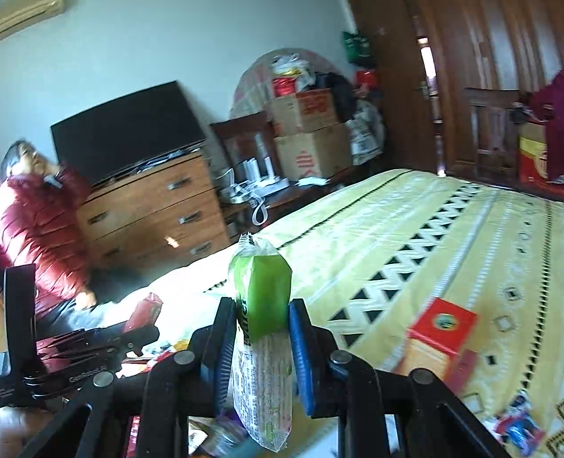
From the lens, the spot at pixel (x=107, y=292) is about 33 inches away.
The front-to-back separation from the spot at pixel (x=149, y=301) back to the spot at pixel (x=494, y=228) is 16 inches.
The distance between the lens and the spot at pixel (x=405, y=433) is 2 inches.
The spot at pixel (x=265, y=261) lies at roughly 4 inches from the camera.
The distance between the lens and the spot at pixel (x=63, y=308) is 25 inches.
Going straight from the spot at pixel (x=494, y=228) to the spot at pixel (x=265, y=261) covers 34 inches.
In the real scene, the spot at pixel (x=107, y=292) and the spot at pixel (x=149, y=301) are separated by 32 inches, point to point.
